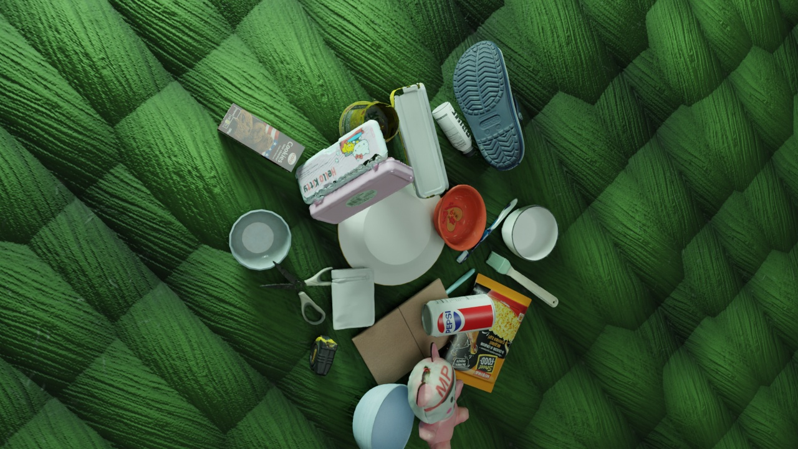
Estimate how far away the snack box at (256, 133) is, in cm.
99.7
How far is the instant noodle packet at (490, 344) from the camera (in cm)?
120.1
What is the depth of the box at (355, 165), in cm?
100.3
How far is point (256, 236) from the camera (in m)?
0.989
